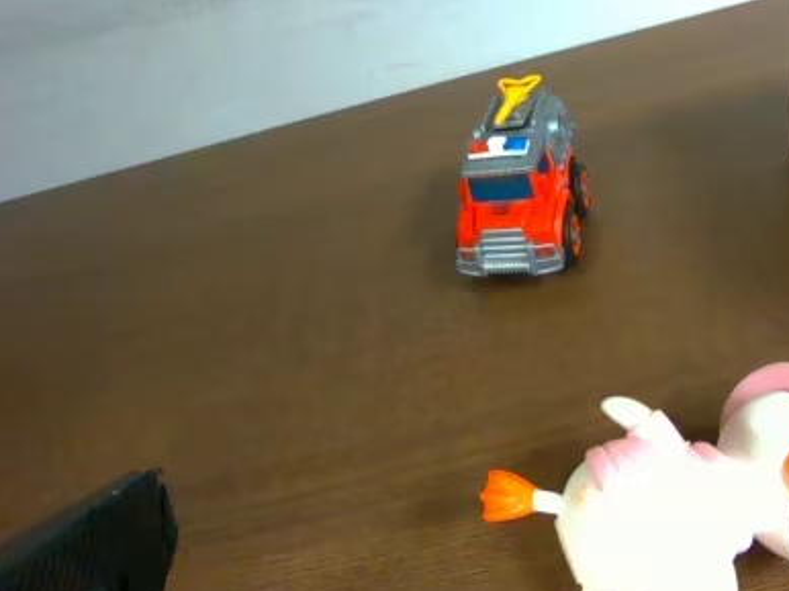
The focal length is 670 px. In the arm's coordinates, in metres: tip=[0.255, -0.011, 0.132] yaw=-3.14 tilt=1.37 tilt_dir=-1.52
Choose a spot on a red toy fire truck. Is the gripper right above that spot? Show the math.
Red toy fire truck: pixel (526, 199)
Where the gripper would land: below the picture
Offset right in the picture ≈ -0.004 m
Offset up in the picture ≈ 0.224 m
Picture right, in the arm's axes = (cos(yaw), sin(yaw)) = (cos(-3.14), sin(-3.14)) = (-1.000, -0.002)
Picture up, in the arm's axes = (-sin(yaw), cos(yaw)) = (0.002, -1.000)
Move = offset right · picture right + offset up · picture up = -0.004 · (-1.000, -0.002) + 0.224 · (0.002, -1.000) = (0.004, -0.224) m
New position = tip + move = (0.255, -0.011) + (0.004, -0.224) = (0.259, -0.235) m
Length of the move = √(0.004² + (-0.224)²) = 0.224 m
Lined up (within 0.02 m)? 0.224 ≥ 0.02, so no
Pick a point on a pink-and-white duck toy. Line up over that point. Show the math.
Pink-and-white duck toy: pixel (667, 504)
Where the gripper would land: below the picture
Offset right in the picture ≈ 0.031 m
Offset up in the picture ≈ 0.055 m
Picture right, in the arm's axes = (cos(yaw), sin(yaw)) = (cos(-3.14), sin(-3.14)) = (-1.000, -0.002)
Picture up, in the arm's axes = (-sin(yaw), cos(yaw)) = (0.002, -1.000)
Move = offset right · picture right + offset up · picture up = 0.031 · (-1.000, -0.002) + 0.055 · (0.002, -1.000) = (-0.031, -0.055) m
New position = tip + move = (0.255, -0.011) + (-0.031, -0.055) = (0.224, -0.066) m
Length of the move = √((-0.031)² + (-0.055)²) = 0.063 m
Lined up before moving (within 0.02 m)? 0.063 ≥ 0.02, so no
